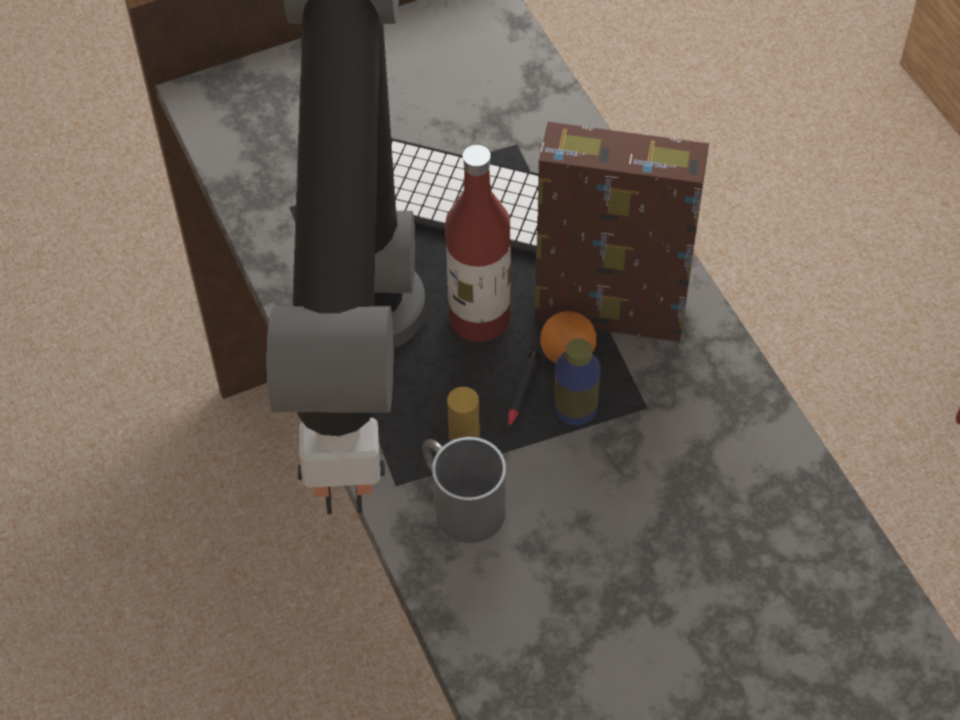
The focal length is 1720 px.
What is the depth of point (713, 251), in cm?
320.3
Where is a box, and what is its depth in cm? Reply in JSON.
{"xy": [617, 228], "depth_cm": 197.5}
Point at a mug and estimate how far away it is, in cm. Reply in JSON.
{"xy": [467, 478], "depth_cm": 200.7}
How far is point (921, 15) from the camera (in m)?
3.330
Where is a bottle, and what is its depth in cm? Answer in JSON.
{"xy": [478, 254], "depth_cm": 199.2}
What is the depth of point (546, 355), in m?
2.092
